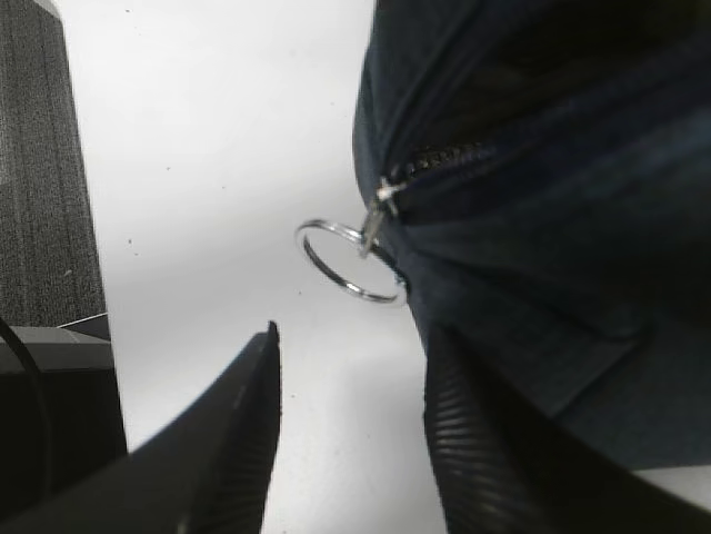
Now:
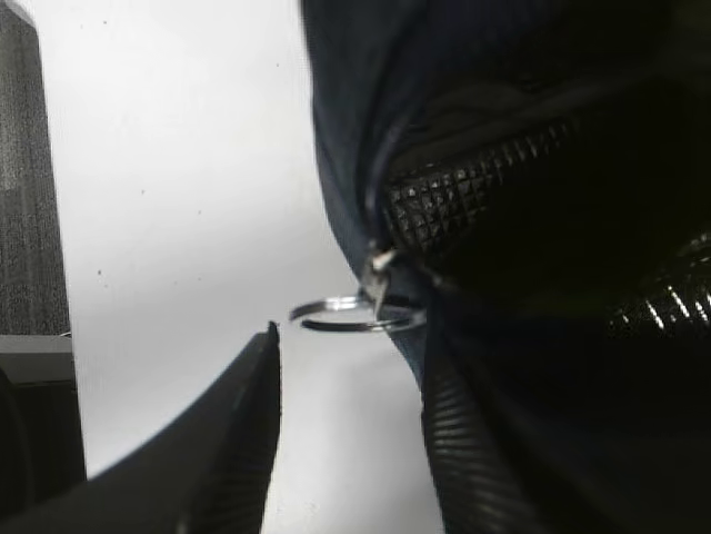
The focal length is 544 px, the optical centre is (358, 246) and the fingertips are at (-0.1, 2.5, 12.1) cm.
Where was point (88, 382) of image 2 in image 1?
[124, 353]
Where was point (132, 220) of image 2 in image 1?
[160, 195]
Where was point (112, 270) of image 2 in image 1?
[143, 242]
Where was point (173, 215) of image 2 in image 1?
[199, 190]
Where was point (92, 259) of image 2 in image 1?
[124, 232]
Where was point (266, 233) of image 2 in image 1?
[287, 205]
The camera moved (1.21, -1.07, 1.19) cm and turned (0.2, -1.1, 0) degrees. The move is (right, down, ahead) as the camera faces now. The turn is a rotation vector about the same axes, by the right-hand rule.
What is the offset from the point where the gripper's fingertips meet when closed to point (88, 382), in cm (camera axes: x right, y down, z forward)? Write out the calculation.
Same point in image 1: (124, 353)
Lens distortion: small
Corrected for the turn = (124, 353) rotated by (-0.2, 1.1, 0) degrees = (136, 354)
Parallax in x = 136 − 88 = 48 px
Pixels from centre = 136 − 358 = -222 px
Depth = (focal length × move right − pixels from centre × move ahead) ÷ parallax = (544 × 1.21 − (-222) × 1.19) ÷ 48 = (658.24 − (-264.18)) ÷ 48 = 922.42 ÷ 48 = 19.2 cm
Right of the camera ≈ -9.4 cm
Down from the camera ≈ 4.7 cm
From the fingertips = (right, down, depth) − fingertips = (-9.4, 4.7, 19.2) − (-0.1, 2.5, 12.1) = (-9.3, 2.2, 7.1) cm
Would the fingertips close on that exact spot? no
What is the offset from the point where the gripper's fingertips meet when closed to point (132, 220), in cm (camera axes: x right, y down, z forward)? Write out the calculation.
Same point in image 1: (160, 195)
Lens distortion: small
Corrected for the turn = (160, 195) rotated by (-0.2, 1.1, 0) degrees = (172, 197)
Parallax in x = 172 − 132 = 40 px
Pixels from centre = 172 − 358 = -186 px
Depth = (focal length × move right − pixels from centre × move ahead) ÷ parallax = (544 × 1.21 − (-186) × 1.19) ÷ 40 = (658.24 − (-221.34)) ÷ 40 = 879.58 ÷ 40 = 22.0 cm
Right of the camera = (x − centre x) × depth ÷ focal length = (132 − 358) × 22.0 ÷ 544 = -9.1 cm
Down from the camera = (y − centre y) × depth ÷ focal length = (220 − 246) × 22.0 ÷ 544 = -1.1 cm
From the fingertips = (right, down, depth) − fingertips = (-9.1, -1.1, 22.0) − (-0.1, 2.5, 12.1) = (-9.0, -3.6, 9.9) cm
Would the fingertips close on that exact spot? no
